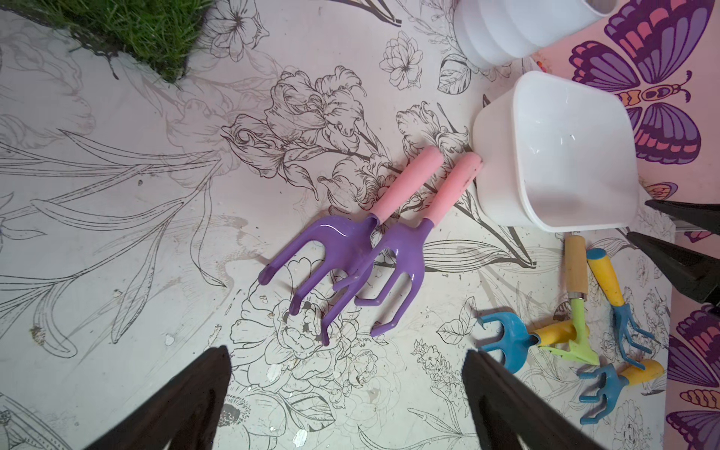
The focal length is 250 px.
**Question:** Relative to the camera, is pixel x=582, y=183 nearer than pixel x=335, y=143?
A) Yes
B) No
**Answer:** B

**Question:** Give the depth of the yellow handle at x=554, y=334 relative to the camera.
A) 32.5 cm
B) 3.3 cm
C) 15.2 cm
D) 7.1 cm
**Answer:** A

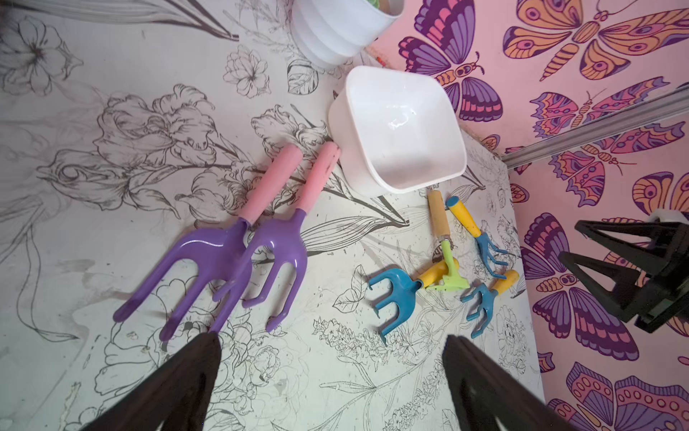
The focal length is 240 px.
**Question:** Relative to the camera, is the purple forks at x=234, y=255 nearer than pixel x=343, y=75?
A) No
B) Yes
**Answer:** B

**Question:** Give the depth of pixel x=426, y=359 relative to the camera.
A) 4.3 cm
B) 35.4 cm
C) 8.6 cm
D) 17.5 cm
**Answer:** B

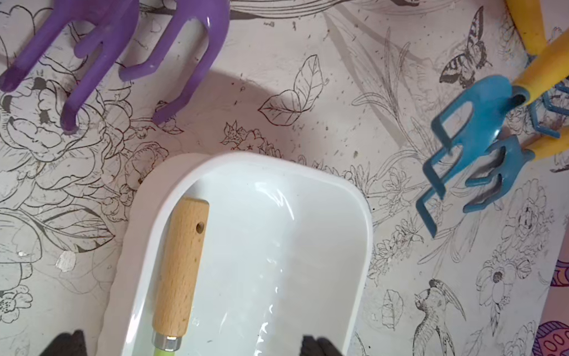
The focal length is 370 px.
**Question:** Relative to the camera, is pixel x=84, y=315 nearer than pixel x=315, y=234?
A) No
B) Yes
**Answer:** B

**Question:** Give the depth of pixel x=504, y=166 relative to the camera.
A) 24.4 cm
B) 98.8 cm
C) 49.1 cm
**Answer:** C

